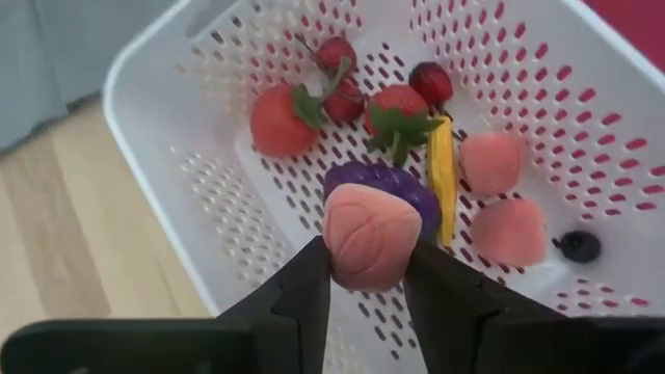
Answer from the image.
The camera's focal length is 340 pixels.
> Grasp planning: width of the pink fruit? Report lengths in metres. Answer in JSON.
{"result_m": 0.026}
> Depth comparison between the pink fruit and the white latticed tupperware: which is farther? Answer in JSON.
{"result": "white latticed tupperware"}
